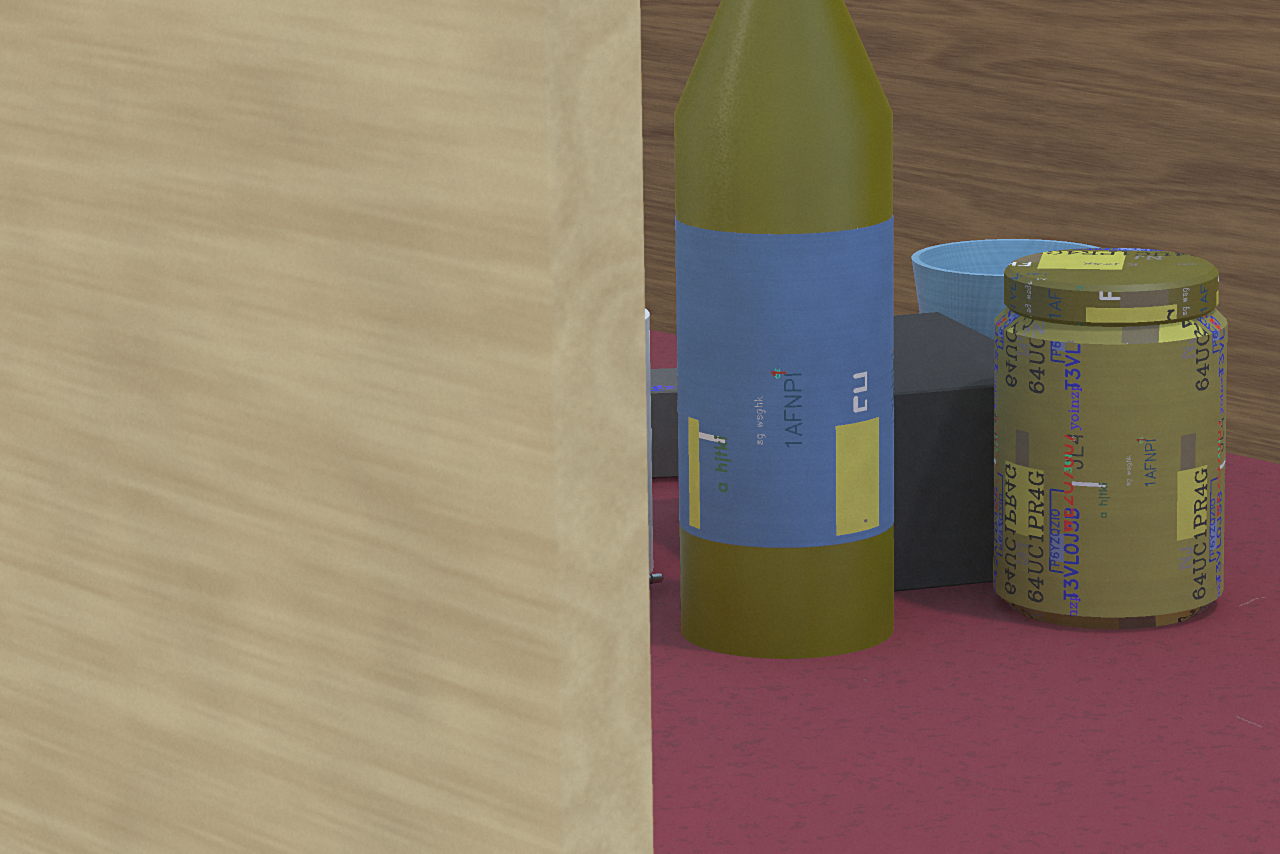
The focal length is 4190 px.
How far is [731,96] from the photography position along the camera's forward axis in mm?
1426

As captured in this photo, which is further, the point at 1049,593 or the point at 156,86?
the point at 1049,593

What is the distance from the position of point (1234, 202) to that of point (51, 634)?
3.976 feet

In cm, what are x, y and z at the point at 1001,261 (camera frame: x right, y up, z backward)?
(15.2, 6.9, -175.9)

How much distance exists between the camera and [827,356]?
4.718 ft

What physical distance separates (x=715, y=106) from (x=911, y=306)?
27.79 inches

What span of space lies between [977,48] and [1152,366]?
0.618m

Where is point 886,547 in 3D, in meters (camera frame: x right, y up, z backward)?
(0.087, -0.042, -1.473)

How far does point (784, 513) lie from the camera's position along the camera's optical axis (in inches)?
57.00

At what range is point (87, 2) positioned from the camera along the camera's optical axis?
30.14 inches

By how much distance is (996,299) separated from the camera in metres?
1.685

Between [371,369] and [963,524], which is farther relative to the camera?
[963,524]

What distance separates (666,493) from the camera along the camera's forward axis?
1700 mm

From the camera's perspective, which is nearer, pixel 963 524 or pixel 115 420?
pixel 115 420

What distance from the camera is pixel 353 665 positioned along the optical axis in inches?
28.91

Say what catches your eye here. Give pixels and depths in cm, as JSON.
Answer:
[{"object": "jar", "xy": [1109, 437], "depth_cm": 146.9}]

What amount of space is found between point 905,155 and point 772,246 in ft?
2.272

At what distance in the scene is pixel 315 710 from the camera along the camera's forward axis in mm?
745
